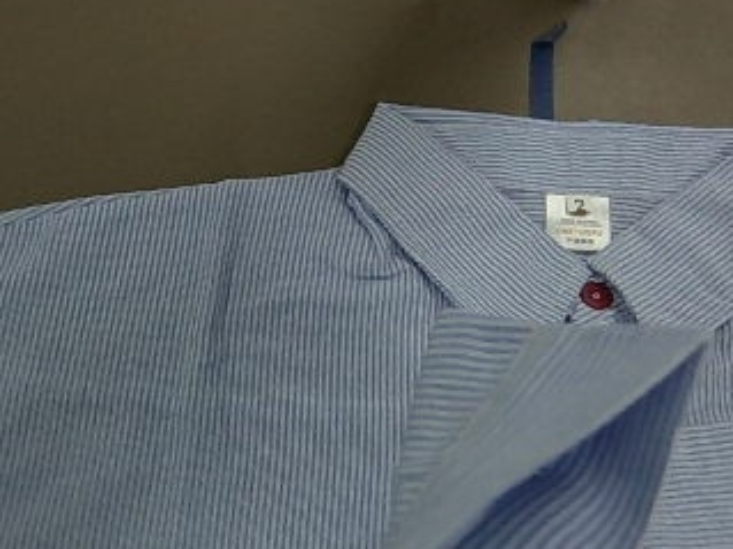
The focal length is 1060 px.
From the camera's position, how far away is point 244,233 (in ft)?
1.353

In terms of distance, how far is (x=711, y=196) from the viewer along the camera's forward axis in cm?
44.0

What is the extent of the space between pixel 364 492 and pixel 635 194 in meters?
0.169

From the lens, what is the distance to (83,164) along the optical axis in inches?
16.54

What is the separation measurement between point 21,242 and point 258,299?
9.4cm

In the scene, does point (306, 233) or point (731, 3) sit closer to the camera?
point (306, 233)

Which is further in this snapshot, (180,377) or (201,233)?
(201,233)

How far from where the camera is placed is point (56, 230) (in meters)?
0.402

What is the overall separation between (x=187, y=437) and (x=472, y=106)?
0.608 ft

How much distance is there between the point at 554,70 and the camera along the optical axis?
0.463 metres

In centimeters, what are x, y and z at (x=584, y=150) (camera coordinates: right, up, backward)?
(8.9, 5.1, -44.5)

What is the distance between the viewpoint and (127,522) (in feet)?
1.162

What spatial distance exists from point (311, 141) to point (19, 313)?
13.6 cm

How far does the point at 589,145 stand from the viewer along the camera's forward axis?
446 mm

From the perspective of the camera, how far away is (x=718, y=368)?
0.405 meters

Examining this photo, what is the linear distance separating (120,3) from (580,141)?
20.6 cm

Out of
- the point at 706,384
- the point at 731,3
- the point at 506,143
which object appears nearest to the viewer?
the point at 706,384

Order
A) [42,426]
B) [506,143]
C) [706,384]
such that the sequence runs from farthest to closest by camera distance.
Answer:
[506,143]
[706,384]
[42,426]

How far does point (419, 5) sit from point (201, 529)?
0.814ft

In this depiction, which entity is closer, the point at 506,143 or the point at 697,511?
the point at 697,511

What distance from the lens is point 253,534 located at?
357 mm

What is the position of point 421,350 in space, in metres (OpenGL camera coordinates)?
(0.020, -0.028, -0.400)

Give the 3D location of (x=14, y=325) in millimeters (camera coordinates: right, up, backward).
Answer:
(-130, -19, -385)
